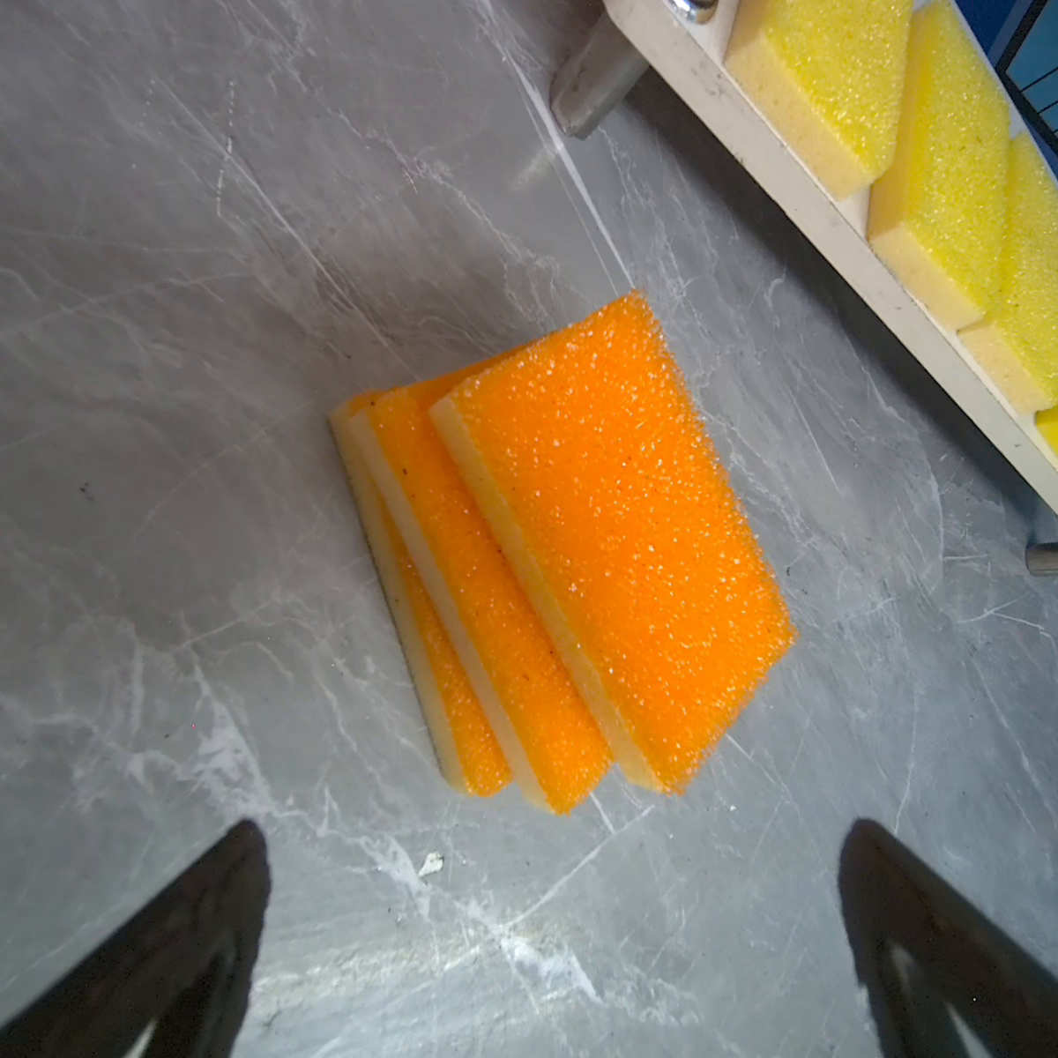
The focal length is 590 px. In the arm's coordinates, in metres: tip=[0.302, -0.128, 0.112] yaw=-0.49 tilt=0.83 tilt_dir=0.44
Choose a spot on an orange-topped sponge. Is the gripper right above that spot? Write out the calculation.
Orange-topped sponge: pixel (575, 435)
Going straight down, the gripper lands at: (363, 752)
Error right in the image ≈ 0.031 m
Error up in the image ≈ 0.080 m
Image right, in the arm's axes = (cos(yaw), sin(yaw)) = (cos(-0.49), sin(-0.49)) = (0.882, -0.471)
Image up, in the arm's axes = (-sin(yaw), cos(yaw)) = (0.471, 0.882)
Move = error right · image right + error up · image up = 0.031 · (0.882, -0.471) + 0.080 · (0.471, 0.882) = (0.065, 0.056) m
Target = tip + move = (0.302, -0.128) + (0.065, 0.056) = (0.367, -0.072) m
Distance to move = √(0.065² + 0.056²) = 0.086 m
Lined up (within 0.02 m)? 0.086 ≥ 0.02, so no
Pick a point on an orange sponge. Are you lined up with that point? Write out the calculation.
Orange sponge: pixel (469, 755)
Going straight down, the gripper lands at: (363, 752)
Error right in the image ≈ 0.025 m
Error up in the image ≈ 0.000 m
Image right, in the arm's axes = (cos(yaw), sin(yaw)) = (cos(-0.49), sin(-0.49)) = (0.882, -0.471)
Image up, in the arm's axes = (-sin(yaw), cos(yaw)) = (0.471, 0.882)
Move = error right · image right + error up · image up = 0.025 · (0.882, -0.471) + 0.000 · (0.471, 0.882) = (0.022, -0.012) m
Target = tip + move = (0.302, -0.128) + (0.022, -0.012) = (0.324, -0.140) m
Distance to move = √(0.022² + (-0.012)²) = 0.025 m
Lined up (within 0.02 m)? 0.025 ≥ 0.02, so no
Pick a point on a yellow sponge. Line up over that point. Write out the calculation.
Yellow sponge: pixel (816, 56)
Going straight down, the gripper lands at: (363, 752)
Error right in the image ≈ 0.113 m
Error up in the image ≈ 0.211 m
Image right, in the arm's axes = (cos(yaw), sin(yaw)) = (cos(-0.49), sin(-0.49)) = (0.882, -0.471)
Image up, in the arm's axes = (-sin(yaw), cos(yaw)) = (0.471, 0.882)
Move = error right · image right + error up · image up = 0.113 · (0.882, -0.471) + 0.211 · (0.471, 0.882) = (0.199, 0.133) m
Target = tip + move = (0.302, -0.128) + (0.199, 0.133) = (0.501, 0.005) m
Distance to move = √(0.199² + 0.133²) = 0.239 m
Lined up before moving (within 0.02 m)? 0.239 ≥ 0.02, so no
